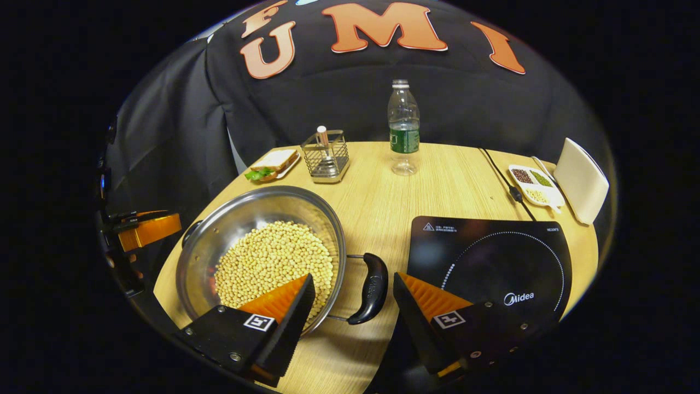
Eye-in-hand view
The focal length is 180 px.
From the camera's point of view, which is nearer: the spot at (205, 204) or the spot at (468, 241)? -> That's the spot at (468, 241).
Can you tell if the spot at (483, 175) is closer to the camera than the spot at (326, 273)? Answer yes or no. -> no
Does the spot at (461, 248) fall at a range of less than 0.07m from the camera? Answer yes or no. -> no
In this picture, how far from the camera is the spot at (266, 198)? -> The spot at (266, 198) sits about 0.255m away.
